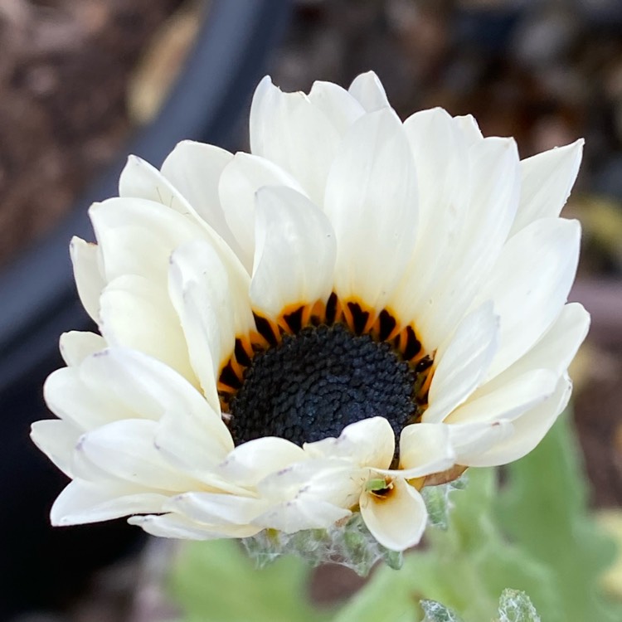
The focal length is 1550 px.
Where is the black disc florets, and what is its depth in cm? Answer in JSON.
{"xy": [321, 387], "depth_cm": 17.6}
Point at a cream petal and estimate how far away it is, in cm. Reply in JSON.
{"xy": [434, 206], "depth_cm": 16.5}
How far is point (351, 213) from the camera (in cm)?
16.8
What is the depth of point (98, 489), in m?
0.154
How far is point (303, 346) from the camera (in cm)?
18.1
